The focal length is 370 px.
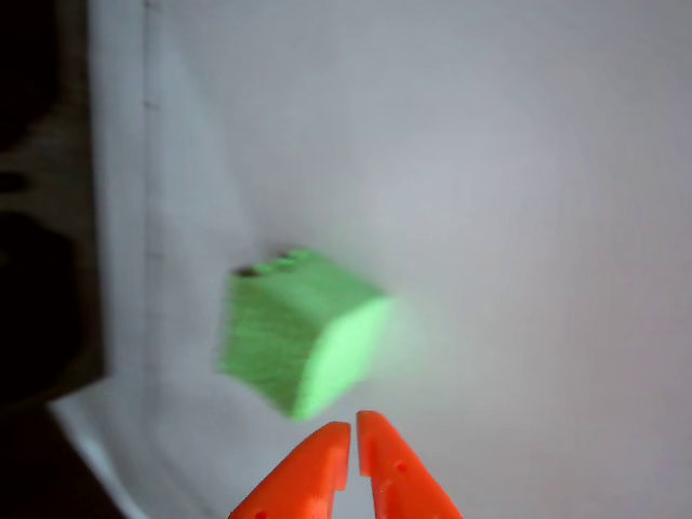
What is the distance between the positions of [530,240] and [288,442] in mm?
110

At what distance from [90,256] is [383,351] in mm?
150

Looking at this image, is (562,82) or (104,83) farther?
(104,83)

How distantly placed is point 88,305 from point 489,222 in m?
0.189

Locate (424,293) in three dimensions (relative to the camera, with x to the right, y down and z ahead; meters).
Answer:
(0.021, 0.007, 0.097)

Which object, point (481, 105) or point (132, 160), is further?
point (132, 160)

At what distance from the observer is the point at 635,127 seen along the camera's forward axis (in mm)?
66

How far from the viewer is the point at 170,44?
5.01 inches

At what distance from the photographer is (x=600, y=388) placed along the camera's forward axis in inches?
3.15

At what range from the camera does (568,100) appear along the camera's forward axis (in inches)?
2.81

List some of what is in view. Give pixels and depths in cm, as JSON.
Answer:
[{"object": "colored block", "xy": [297, 336], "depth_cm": 8.7}]

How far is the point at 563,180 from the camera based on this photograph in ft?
0.244

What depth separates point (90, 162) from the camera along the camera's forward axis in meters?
0.164

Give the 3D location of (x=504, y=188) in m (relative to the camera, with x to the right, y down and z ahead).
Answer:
(0.034, -0.016, 0.081)

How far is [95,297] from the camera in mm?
185

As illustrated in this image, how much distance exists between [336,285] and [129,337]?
13.8 cm

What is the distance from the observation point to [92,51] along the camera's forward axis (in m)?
0.151
